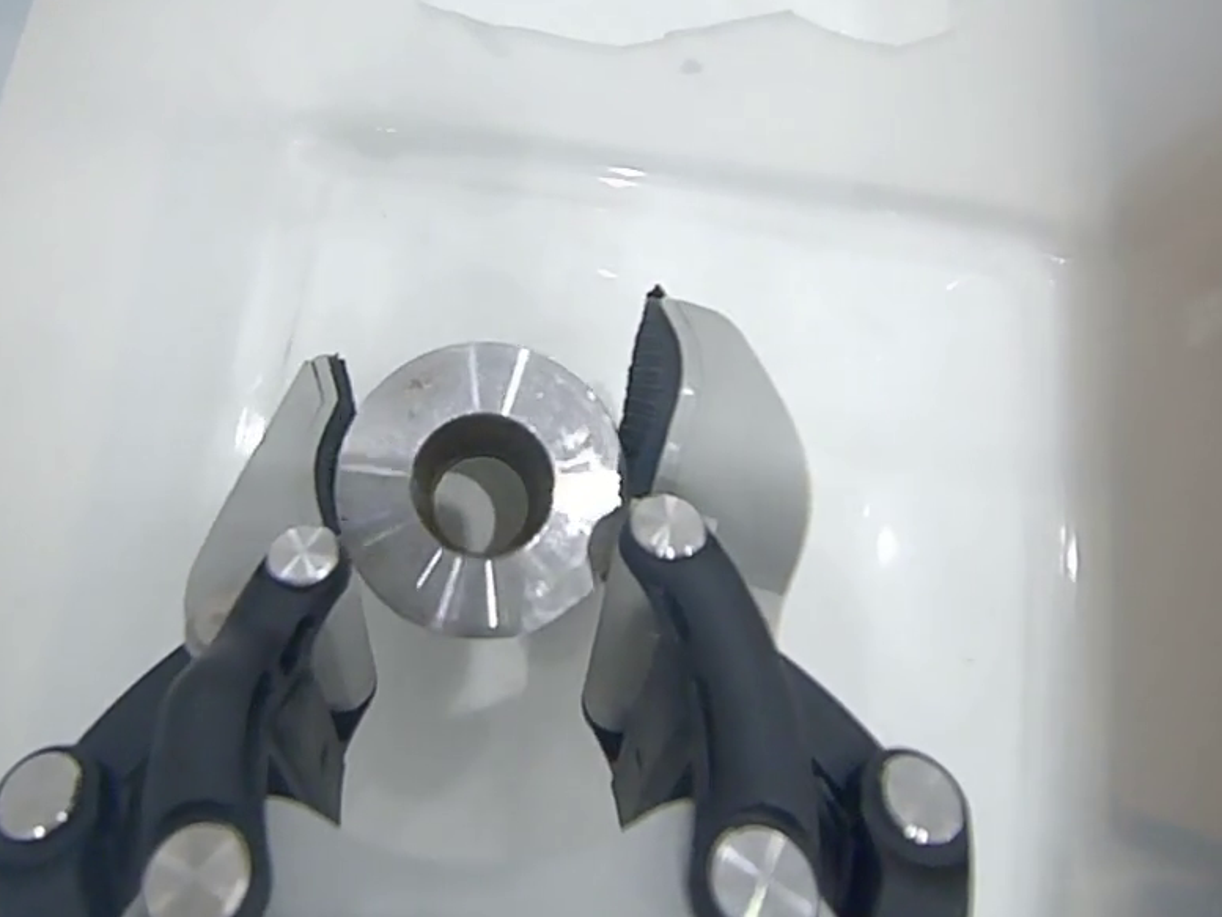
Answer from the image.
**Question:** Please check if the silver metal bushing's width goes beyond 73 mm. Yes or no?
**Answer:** no

